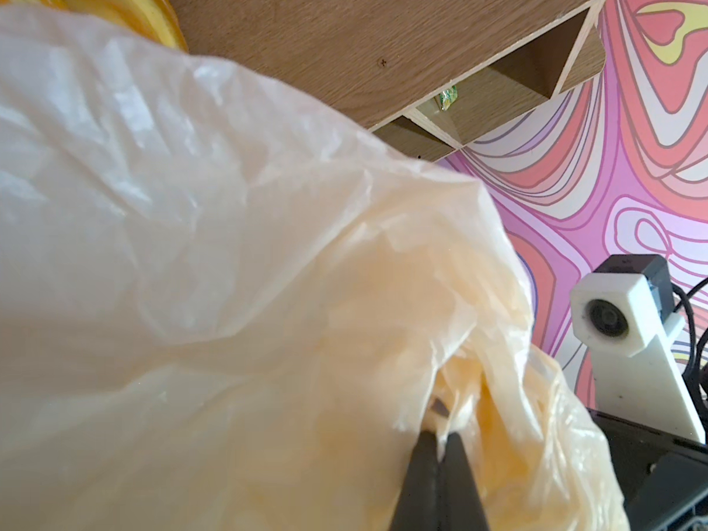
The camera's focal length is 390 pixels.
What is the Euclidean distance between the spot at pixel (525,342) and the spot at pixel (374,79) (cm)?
24.4 cm
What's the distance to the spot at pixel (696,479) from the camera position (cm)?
13.5 cm
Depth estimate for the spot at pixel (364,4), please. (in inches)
11.2 in
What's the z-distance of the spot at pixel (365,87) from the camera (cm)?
29.3 cm
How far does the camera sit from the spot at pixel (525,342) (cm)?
10.1 cm
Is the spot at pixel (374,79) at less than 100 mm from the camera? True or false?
false
